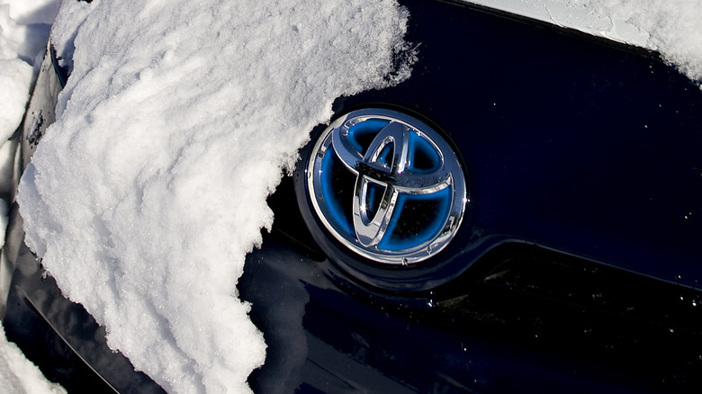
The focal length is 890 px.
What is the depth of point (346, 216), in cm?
78.1
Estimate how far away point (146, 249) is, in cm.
83.7
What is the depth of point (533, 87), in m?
0.789
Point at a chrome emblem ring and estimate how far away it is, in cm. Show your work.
Location: (387, 186)
Endpoints: (322, 134), (450, 238)
Size in pixels = sqrt((450 - 322)^2 + (238 - 134)^2) = 165 px
Actual size ≈ 14.3 cm
Depth = focal length * actual size / size in pixels = 890 * 14.3 / 165 = 77.1 cm
